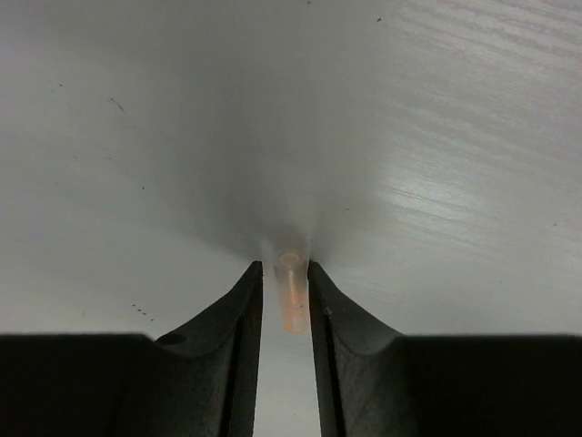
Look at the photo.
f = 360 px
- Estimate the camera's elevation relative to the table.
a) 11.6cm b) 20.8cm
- a)
